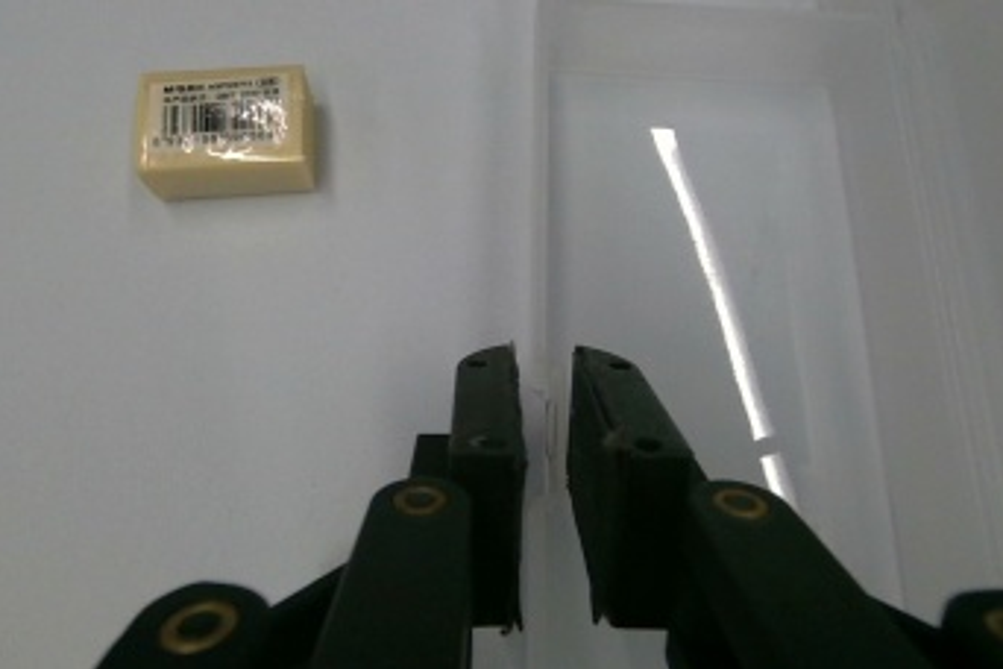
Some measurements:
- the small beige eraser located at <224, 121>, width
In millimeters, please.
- 24 millimeters.
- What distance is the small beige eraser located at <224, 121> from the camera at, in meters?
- 0.123 meters.
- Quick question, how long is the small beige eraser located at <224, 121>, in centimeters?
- 3.4 centimeters.
